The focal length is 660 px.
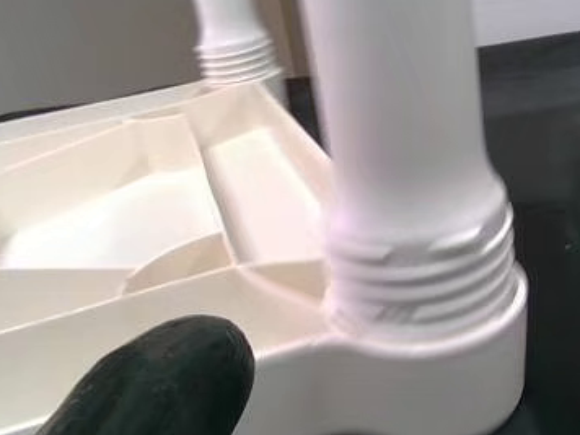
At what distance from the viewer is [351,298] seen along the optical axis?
173 mm

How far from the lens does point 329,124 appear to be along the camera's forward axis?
0.17 m

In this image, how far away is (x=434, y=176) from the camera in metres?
0.16

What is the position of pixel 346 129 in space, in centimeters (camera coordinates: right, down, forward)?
(1.4, -2.1, 16.2)

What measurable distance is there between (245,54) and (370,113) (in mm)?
237

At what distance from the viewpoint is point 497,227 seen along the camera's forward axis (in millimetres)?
169

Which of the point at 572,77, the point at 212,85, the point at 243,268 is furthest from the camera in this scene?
the point at 572,77

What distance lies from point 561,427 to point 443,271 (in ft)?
0.24

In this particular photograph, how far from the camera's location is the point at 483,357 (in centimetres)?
17.3

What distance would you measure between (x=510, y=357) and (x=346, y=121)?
0.270 ft

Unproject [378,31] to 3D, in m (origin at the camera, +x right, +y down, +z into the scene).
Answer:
(0.020, -0.041, 0.148)

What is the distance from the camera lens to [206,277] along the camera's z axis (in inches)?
7.82

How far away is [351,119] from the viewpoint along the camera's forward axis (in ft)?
0.52

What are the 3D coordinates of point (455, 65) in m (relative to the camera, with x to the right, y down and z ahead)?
(0.039, -0.036, 0.154)

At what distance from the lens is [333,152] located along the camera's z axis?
0.560 ft

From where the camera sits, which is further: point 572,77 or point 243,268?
point 572,77

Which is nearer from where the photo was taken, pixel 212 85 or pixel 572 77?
pixel 212 85

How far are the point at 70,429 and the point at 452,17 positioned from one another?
0.398 ft

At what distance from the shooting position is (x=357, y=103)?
0.16 meters

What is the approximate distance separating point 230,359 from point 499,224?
0.10m

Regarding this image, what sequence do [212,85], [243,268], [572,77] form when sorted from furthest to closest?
[572,77], [212,85], [243,268]

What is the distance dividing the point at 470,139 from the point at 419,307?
0.04 meters
